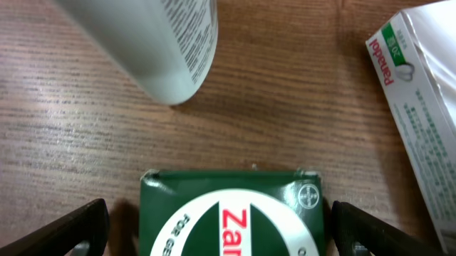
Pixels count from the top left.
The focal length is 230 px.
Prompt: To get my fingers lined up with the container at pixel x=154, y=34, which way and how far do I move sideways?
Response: left 1.7cm

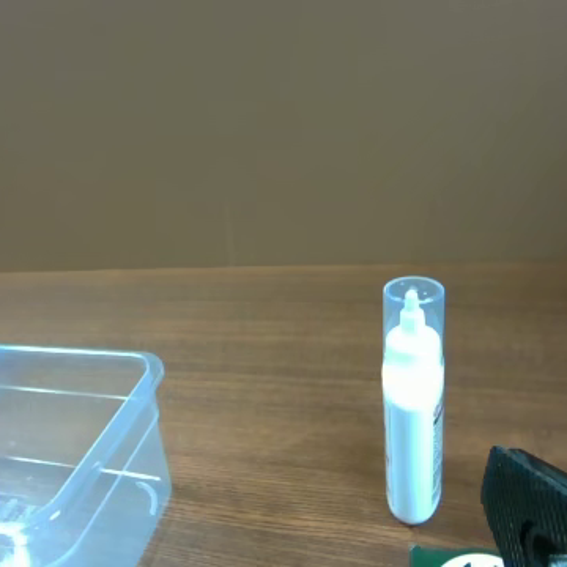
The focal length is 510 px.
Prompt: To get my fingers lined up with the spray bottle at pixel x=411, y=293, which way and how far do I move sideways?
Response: right 7.7cm

